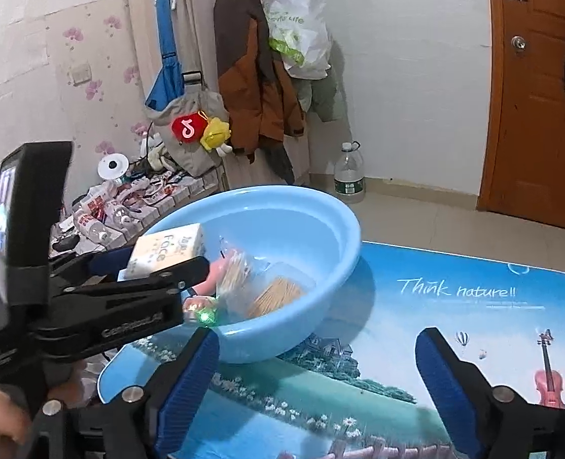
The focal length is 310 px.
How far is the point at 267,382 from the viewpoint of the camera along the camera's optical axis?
273 millimetres

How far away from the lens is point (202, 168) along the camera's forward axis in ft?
3.67

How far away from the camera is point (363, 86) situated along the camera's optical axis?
4.788 feet

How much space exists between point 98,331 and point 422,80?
158.2cm

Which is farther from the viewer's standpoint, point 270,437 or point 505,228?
point 505,228

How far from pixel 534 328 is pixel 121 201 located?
1193 millimetres

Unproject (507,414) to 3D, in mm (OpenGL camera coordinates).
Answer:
(56, -47, -53)

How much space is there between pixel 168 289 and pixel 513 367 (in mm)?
316

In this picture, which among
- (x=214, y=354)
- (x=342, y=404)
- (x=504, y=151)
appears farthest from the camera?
(x=504, y=151)

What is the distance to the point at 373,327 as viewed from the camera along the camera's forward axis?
0.31m

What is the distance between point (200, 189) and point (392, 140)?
103.0cm

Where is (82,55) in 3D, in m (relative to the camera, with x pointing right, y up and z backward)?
(-0.860, 0.733, -0.947)

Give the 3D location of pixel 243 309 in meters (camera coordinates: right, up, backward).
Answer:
(-0.044, -0.089, -0.337)

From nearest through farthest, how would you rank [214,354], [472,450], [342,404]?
[472,450] → [214,354] → [342,404]

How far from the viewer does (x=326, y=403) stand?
0.799 feet

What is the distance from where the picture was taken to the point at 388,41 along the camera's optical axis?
1.25 m

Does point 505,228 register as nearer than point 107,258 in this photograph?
No

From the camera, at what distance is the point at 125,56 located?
3.683 feet

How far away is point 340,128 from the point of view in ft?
5.45

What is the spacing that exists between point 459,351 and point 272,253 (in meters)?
0.27

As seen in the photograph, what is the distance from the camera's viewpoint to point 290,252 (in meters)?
0.41

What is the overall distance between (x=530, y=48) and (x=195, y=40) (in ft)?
4.63
